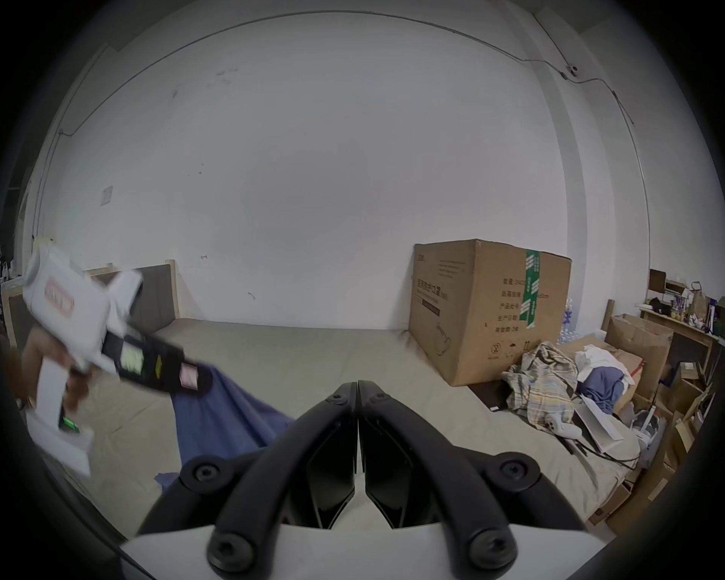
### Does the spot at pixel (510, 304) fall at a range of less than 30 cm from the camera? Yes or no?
no

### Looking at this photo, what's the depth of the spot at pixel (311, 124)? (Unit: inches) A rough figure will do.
Close to 39 in.

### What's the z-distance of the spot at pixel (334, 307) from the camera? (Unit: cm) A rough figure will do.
Estimated at 120 cm.

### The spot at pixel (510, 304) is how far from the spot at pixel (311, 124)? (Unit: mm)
That's roughly 1342 mm.

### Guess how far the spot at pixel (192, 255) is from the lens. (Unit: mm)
Looks like 1079 mm.

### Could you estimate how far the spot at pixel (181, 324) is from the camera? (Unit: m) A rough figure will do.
Looks like 1.00 m.

